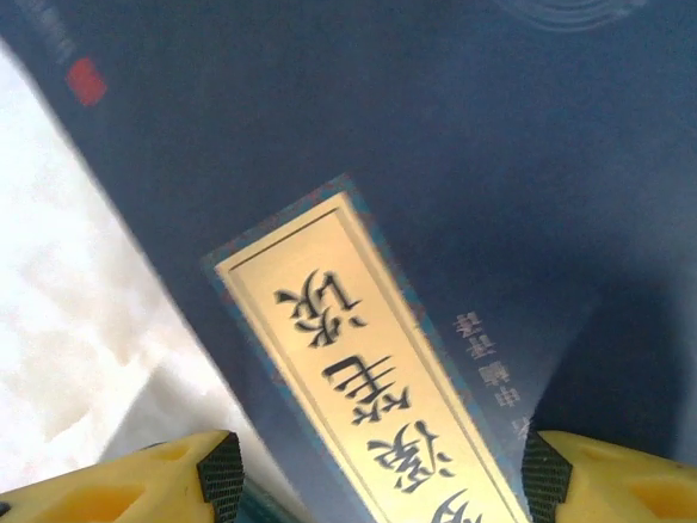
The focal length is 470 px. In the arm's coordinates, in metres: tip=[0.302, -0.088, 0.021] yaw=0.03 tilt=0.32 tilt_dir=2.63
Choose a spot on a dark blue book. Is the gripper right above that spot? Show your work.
Dark blue book: pixel (477, 164)
Spot straight below the gripper: (390, 440)
Gap right in the picture ≈ 0.015 m
Gap up in the picture ≈ 0.056 m
Picture right, in the arm's axes = (cos(yaw), sin(yaw)) = (cos(0.03), sin(0.03)) = (1.000, 0.030)
Picture up, in the arm's axes = (-sin(yaw), cos(yaw)) = (-0.030, 1.000)
Move = gap right · picture right + gap up · picture up = 0.015 · (1.000, 0.030) + 0.056 · (-0.030, 1.000) = (0.013, 0.056) m
New position = tip + move = (0.302, -0.088) + (0.013, 0.056) = (0.315, -0.032) m
Length of the move = √(0.013² + 0.056²) = 0.057 m
Lined up (within 0.02 m)? 0.057 ≥ 0.02, so no
